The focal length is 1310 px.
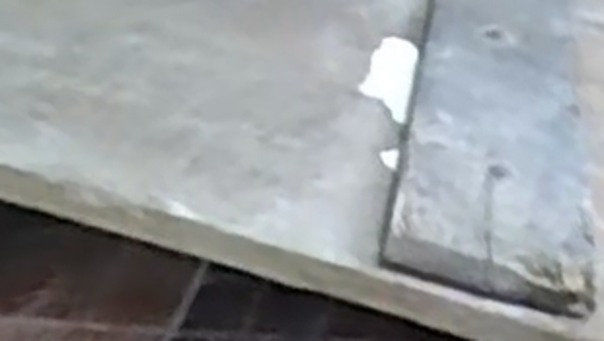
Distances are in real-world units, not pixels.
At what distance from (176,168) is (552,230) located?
0.178 m

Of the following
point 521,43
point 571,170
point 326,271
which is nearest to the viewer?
point 326,271

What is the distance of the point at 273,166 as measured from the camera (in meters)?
0.650

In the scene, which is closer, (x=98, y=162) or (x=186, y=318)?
(x=98, y=162)

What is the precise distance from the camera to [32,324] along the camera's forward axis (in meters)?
0.749

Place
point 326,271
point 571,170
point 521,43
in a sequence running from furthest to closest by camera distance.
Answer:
1. point 521,43
2. point 571,170
3. point 326,271

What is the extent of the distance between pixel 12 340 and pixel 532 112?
0.317 meters

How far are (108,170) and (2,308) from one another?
201 mm

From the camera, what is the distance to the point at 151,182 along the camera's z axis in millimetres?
609

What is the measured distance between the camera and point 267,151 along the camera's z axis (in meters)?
0.660

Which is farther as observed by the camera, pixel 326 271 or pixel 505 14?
pixel 505 14

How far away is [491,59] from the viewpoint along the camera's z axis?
2.570 ft

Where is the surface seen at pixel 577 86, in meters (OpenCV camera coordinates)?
(0.164, -0.050, 0.792)

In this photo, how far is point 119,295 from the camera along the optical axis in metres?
0.757

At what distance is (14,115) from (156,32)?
0.463ft

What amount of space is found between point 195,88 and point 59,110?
84mm

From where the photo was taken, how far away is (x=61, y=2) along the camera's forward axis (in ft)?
2.434

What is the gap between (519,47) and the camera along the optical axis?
2.666ft

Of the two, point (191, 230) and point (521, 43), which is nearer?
point (191, 230)

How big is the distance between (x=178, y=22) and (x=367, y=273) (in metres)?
0.250

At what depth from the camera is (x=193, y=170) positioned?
0.628 meters

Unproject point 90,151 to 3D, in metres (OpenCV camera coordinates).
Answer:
(-0.100, -0.009, 0.619)

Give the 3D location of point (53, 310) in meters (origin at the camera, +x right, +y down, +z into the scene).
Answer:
(-0.143, 0.081, 0.755)
